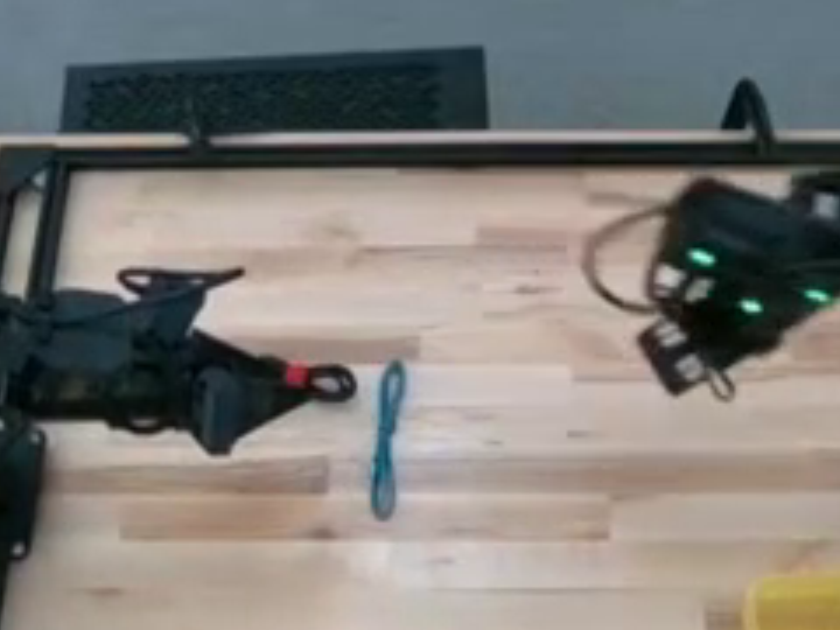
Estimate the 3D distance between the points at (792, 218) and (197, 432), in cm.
42.4
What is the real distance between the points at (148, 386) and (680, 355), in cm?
38.4
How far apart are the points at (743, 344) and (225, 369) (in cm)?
38.0
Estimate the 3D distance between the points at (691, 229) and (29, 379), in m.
0.449
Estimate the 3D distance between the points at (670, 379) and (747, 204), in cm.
15.1
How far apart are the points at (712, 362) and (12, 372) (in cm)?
48.7
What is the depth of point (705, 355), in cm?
81.5
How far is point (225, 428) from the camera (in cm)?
76.5
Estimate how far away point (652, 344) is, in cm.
81.1
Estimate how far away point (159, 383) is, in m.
0.804
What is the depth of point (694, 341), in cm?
81.7
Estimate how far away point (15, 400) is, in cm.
77.3
